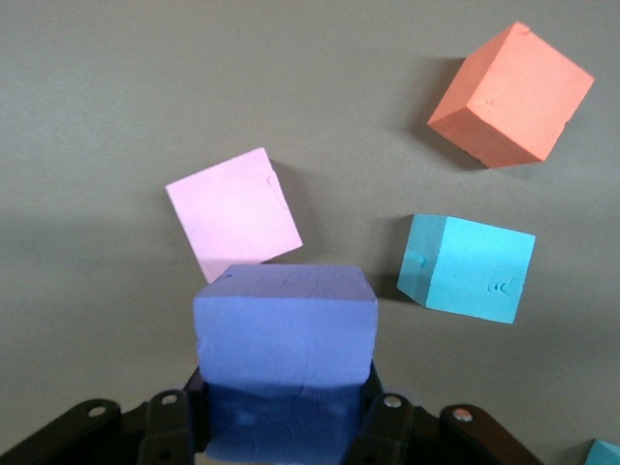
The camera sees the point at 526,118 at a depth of 224 mm.
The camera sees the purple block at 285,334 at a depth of 118 mm.
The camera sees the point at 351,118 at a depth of 274 mm.
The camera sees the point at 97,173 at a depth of 262 mm.
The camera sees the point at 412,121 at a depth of 278 mm.
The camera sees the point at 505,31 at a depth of 226 mm.
